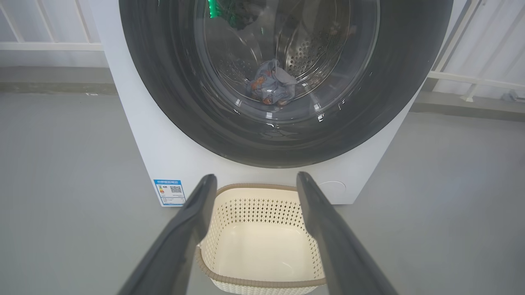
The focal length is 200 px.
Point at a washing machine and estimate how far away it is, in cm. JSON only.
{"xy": [268, 85], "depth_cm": 41.1}
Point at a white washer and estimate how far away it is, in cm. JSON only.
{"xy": [179, 161], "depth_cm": 44.2}
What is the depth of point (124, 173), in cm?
64.4
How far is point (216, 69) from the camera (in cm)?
34.8
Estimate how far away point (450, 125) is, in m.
1.065
